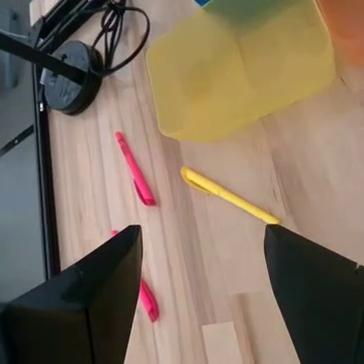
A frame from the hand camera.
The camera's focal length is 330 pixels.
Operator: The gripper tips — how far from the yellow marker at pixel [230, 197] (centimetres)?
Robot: ~26.0 centimeters
